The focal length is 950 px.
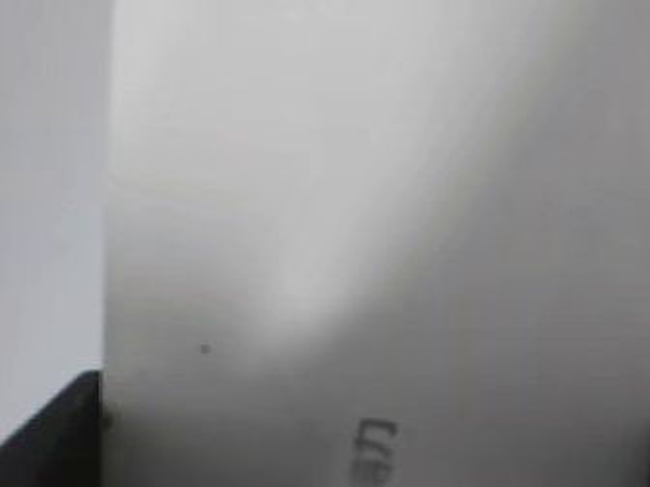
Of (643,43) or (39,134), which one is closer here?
(643,43)

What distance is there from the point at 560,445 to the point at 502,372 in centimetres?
1.0

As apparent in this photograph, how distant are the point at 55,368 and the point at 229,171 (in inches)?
5.96

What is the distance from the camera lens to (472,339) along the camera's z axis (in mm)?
105

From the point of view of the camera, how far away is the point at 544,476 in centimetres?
10.5

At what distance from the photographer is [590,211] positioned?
10.3 centimetres

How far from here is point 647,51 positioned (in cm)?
10.0

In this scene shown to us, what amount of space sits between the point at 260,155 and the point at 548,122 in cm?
3.2

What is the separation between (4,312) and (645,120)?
18.4cm

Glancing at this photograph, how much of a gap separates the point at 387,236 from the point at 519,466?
30 millimetres

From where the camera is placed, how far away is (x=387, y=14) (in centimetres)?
10.3

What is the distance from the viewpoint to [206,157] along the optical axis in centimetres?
10.7

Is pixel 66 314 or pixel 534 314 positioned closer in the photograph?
pixel 534 314

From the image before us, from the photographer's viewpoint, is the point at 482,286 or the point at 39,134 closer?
the point at 482,286

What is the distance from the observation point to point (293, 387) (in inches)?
4.23

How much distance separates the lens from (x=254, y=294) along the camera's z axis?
0.11m

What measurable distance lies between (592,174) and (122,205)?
52mm

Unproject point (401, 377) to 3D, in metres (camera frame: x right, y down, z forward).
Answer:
(0.009, 0.015, 0.107)

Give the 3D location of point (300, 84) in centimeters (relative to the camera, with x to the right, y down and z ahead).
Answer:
(-0.3, -1.8, 10.5)

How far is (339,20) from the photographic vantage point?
104 millimetres

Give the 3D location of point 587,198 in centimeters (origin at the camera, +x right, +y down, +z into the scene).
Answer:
(2.9, -0.5, 10.3)
